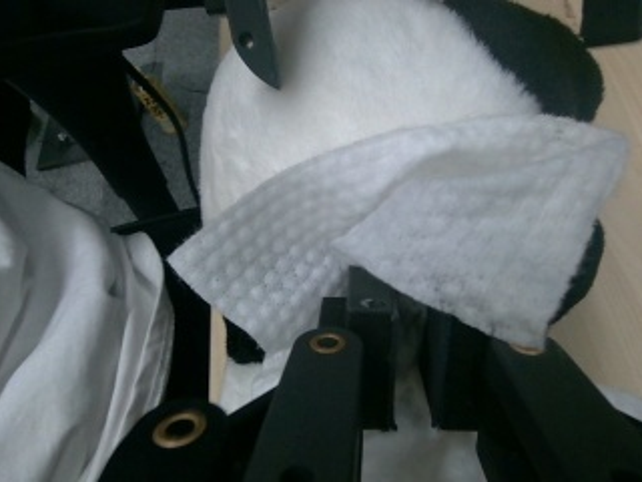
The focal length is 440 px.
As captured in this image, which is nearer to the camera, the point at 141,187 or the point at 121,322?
the point at 121,322

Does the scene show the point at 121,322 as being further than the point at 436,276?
Yes

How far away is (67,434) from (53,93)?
0.291m

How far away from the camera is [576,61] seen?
0.128 metres

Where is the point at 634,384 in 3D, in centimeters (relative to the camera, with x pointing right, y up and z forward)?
(14.5, -6.6, 18.9)

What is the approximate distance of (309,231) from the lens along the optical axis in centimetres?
10.1

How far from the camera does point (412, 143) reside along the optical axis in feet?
0.309

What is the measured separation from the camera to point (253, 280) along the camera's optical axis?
0.339 ft

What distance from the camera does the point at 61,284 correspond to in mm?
323

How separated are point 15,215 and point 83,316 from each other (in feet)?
0.342

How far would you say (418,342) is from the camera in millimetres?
91

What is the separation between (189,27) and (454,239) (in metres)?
1.664

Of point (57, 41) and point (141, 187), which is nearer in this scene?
point (57, 41)

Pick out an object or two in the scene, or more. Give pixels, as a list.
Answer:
- plush (364, 69)

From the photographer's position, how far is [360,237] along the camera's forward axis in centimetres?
9.5

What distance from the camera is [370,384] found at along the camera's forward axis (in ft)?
0.256

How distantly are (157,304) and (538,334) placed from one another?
31.0 centimetres

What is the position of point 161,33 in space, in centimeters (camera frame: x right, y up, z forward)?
(-53.9, 70.8, 152.6)
